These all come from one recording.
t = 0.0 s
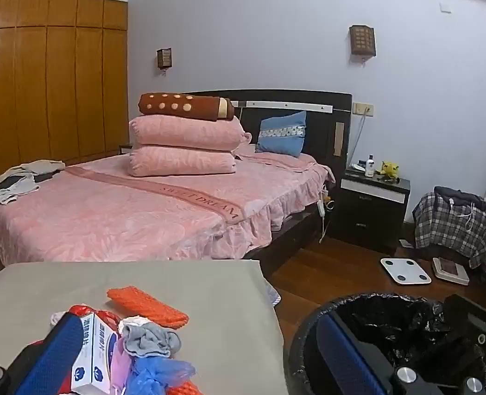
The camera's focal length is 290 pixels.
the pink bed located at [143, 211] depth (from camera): 0.99 metres.
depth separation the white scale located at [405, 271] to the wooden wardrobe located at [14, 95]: 0.67 metres.
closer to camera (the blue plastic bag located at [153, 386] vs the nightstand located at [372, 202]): The blue plastic bag.
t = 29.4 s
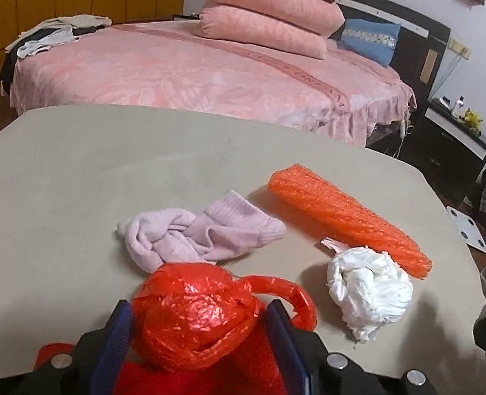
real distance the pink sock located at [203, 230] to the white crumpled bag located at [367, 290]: 0.09 metres.
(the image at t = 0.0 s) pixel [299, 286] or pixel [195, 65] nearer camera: Pixel [299, 286].
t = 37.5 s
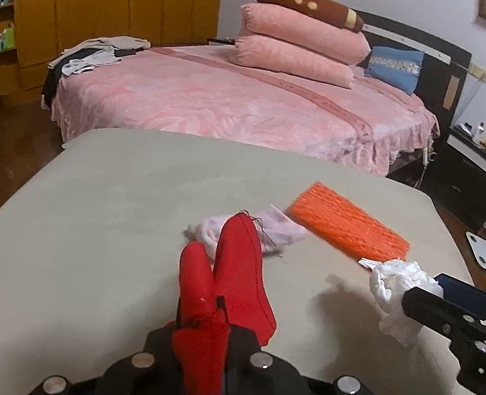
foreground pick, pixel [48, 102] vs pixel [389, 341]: Pixel [389, 341].
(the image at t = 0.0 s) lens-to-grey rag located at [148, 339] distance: 0.29 metres.
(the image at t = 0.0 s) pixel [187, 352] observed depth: 0.34 metres.
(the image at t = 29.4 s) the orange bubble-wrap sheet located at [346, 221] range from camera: 0.18 metres.
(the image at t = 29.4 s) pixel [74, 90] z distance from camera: 0.50 metres.
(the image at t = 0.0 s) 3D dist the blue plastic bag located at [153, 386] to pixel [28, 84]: 3.35 metres.
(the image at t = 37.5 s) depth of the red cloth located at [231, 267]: 0.12 metres.
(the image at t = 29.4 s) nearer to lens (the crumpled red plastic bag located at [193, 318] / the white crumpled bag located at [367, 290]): The crumpled red plastic bag.
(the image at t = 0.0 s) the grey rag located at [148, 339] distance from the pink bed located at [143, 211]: 0.76 metres.
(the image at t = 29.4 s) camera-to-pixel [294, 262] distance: 0.18 metres.
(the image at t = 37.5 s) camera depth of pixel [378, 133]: 0.94 metres.
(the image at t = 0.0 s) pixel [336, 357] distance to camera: 0.09 metres.
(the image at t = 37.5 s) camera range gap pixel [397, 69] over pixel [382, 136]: 0.62 metres.
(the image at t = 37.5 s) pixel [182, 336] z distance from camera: 0.08 metres.
